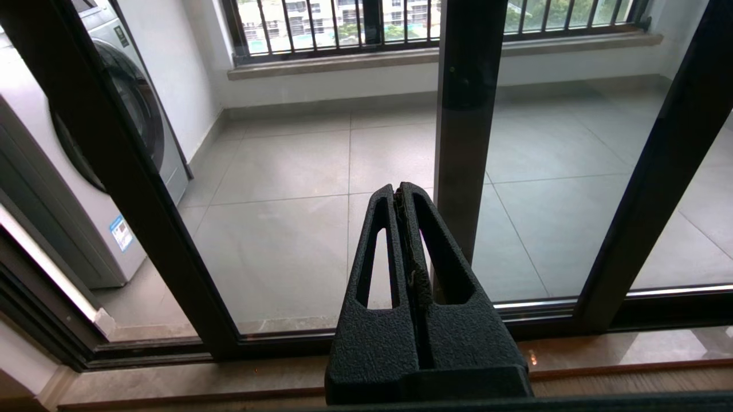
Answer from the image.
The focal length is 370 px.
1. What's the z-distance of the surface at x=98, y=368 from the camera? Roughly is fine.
approximately 99 cm
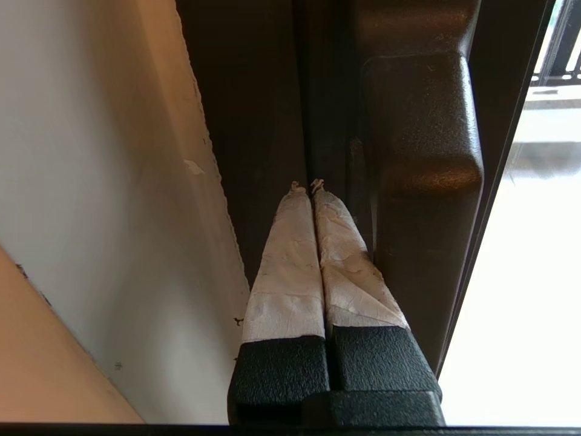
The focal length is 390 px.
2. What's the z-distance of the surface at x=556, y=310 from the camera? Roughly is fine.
approximately 119 cm
